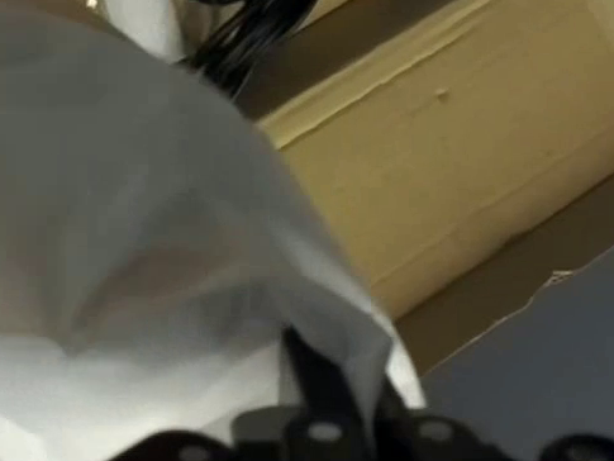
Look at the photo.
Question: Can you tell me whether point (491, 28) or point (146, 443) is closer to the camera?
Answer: Point (146, 443).

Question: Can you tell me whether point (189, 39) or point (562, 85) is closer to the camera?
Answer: Point (189, 39).

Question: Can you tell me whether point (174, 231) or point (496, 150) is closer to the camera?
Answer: Point (174, 231).

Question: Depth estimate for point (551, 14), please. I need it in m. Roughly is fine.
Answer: Approx. 0.51 m.

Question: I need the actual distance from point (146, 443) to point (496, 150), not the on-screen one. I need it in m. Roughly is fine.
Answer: Approx. 0.40 m.

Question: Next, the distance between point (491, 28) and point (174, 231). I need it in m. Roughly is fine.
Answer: Approx. 0.36 m.

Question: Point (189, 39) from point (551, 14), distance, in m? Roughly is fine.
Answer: Approx. 0.19 m.

